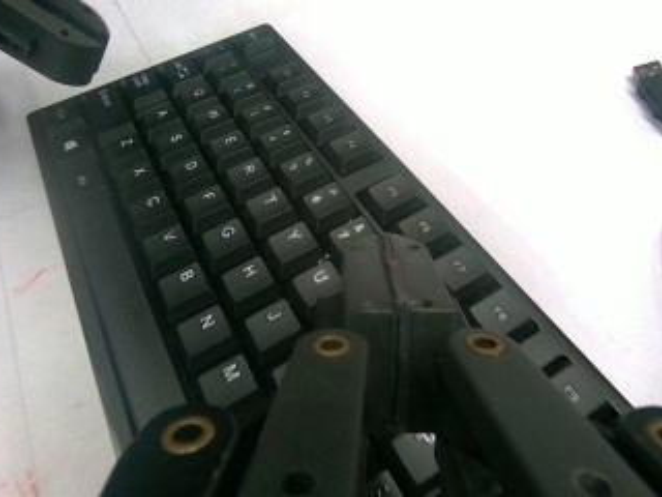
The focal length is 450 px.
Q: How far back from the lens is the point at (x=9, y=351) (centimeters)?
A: 15.9 centimeters
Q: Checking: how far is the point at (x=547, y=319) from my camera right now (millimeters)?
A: 134 millimeters
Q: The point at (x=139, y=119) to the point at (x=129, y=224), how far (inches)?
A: 2.3 inches
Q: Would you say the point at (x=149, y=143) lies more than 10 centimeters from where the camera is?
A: yes
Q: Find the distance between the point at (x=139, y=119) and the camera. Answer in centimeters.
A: 19.9 centimeters
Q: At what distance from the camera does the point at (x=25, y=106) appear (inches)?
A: 9.2 inches
